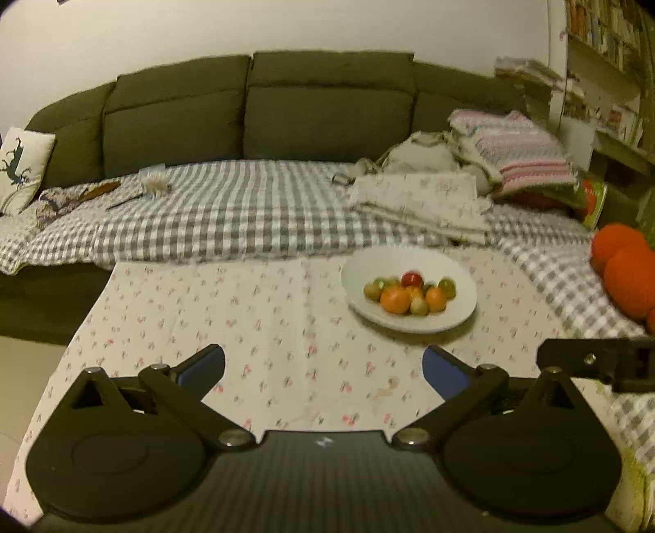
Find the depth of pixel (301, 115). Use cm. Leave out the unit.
90.6

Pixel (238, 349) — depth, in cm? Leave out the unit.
37.7

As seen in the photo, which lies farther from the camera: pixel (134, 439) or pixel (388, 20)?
pixel (388, 20)

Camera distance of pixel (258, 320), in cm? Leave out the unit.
42.2

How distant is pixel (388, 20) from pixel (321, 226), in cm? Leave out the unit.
105.8

